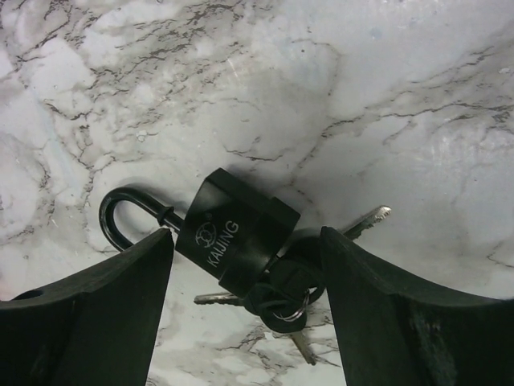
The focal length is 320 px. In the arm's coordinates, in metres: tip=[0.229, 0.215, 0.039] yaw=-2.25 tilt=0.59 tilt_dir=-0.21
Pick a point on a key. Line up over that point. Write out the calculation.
Key: at (299, 339)
Spot straight below the gripper: (246, 236)
Offset right in the picture ≈ 0.023 m
Offset up in the picture ≈ -0.084 m
Picture right, in the arm's axes = (cos(yaw), sin(yaw)) = (cos(-2.25), sin(-2.25)) = (-0.628, -0.778)
Picture up, in the arm's axes = (-sin(yaw), cos(yaw)) = (0.778, -0.628)
Move = offset right × picture right + offset up × picture up = 0.023 × (-0.628, -0.778) + (-0.084) × (0.778, -0.628) = (-0.080, 0.035) m
New position = tip + move = (0.229, 0.215) + (-0.080, 0.035) = (0.149, 0.250) m
Distance to move = √((-0.080)² + 0.035²) = 0.087 m
Lined up before the move (within 0.02 m)? 0.087 ≥ 0.02, so no
